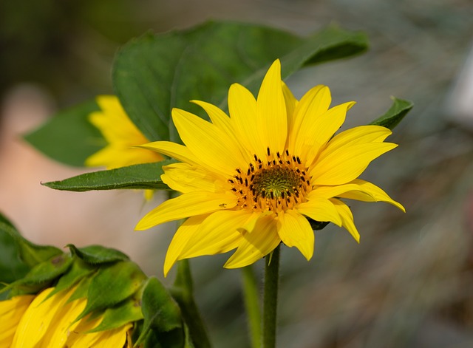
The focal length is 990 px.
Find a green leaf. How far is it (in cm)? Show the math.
Pixel: (211, 66)
Opposite edges: (115, 91), (363, 35)
Apparent span = √((363 − 115)² + (91 − 35)²) = 254 px
True span ≈ 11.9 cm
Distance = focal length × true span / apparent span = 990 × 11.9 / 254 = 46.4 cm
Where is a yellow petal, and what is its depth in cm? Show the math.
Pixel: (187, 207)
Opposite edges: (134, 227), (234, 196)
Apparent span = √((234 − 134)² + (227 − 196)²) = 105 px
True span ≈ 3.8 cm
Distance = focal length × true span / apparent span = 990 × 3.8 / 105 = 35.8 cm
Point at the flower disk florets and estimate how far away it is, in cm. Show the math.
Pixel: (271, 183)
Opposite edges: (233, 190), (308, 175)
Apparent span = √((308 − 233)² + (190 − 175)²) = 76 px
True span ≈ 3.0 cm
Distance = focal length × true span / apparent span = 990 × 3.0 / 76 = 39.1 cm
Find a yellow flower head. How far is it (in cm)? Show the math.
Pixel: (264, 173)
Opposite edges: (136, 228), (386, 128)
Apparent span = √((386 − 136)² + (228 − 128)²) = 269 px
True span ≈ 10.3 cm
Distance = focal length × true span / apparent span = 990 × 10.3 / 269 = 37.9 cm
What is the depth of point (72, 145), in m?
0.52
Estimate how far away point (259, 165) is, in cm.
39.0
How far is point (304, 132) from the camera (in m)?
0.38
